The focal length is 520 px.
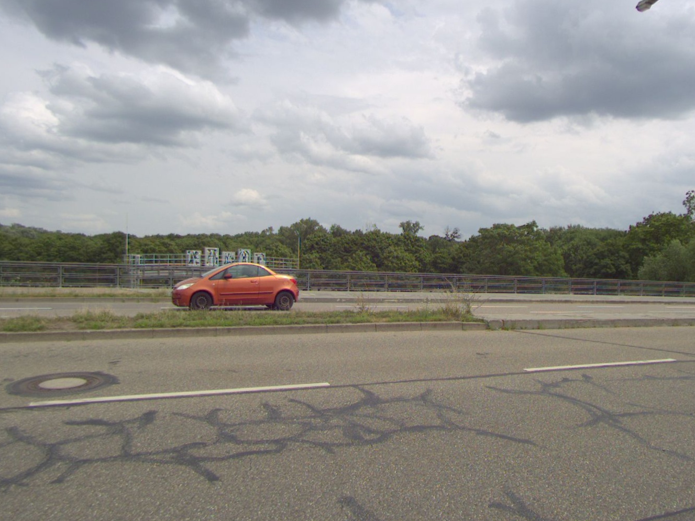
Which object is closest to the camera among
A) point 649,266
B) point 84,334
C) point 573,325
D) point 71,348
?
point 71,348

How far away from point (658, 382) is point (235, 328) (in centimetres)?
643

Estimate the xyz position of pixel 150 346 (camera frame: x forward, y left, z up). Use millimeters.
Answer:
(7715, 2920, -1228)

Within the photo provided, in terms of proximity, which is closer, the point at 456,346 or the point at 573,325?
the point at 456,346

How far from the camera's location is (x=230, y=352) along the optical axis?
7.54m

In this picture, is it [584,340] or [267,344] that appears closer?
[267,344]

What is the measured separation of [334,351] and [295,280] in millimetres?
8687

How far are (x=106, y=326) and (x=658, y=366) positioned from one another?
8.50m

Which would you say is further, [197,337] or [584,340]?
[584,340]

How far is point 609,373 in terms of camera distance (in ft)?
22.5

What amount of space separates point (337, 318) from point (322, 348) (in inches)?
79.1

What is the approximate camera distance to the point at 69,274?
75.1 ft

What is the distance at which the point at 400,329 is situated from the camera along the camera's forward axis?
10002 millimetres

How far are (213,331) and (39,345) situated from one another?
2.52m

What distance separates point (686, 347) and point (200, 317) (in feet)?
28.6

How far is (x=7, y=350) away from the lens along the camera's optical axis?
712 cm

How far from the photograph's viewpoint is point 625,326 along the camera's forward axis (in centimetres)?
1190

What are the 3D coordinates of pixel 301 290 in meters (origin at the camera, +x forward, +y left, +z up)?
(16.46, 1.45, -0.93)

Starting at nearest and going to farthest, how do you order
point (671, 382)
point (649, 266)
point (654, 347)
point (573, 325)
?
point (671, 382) < point (654, 347) < point (573, 325) < point (649, 266)

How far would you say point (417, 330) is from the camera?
10.1m

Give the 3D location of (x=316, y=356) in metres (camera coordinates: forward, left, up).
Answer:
(7.30, 0.43, -1.30)

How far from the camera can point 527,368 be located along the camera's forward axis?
7.03 metres

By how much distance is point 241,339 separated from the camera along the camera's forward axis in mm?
8533
